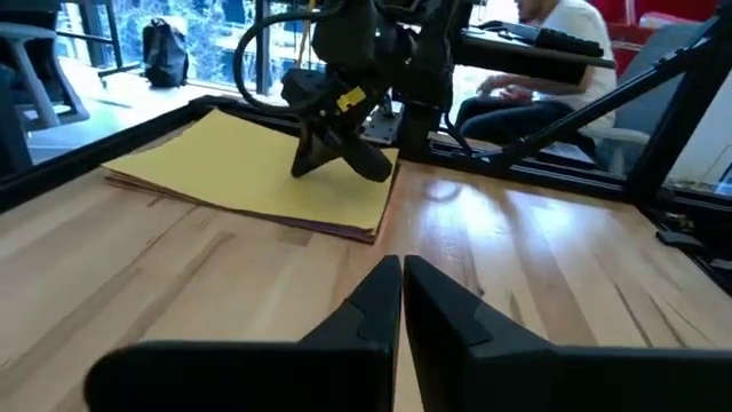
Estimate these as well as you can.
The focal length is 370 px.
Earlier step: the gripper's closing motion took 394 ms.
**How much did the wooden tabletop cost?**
Can't tell from the photo

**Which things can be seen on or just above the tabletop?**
Stacked yellow and darker sheets, robot arm, black gripper fingers

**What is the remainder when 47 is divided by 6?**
The remainder is 5, because 6 times 7 is 42 and 47 minus 42 is 5.

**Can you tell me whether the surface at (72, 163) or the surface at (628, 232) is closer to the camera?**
the surface at (72, 163)

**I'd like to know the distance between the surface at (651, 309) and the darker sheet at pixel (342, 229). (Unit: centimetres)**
approx. 31.3 centimeters

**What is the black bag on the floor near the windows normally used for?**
Carrying personal belongings

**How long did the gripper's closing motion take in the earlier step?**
394 ms

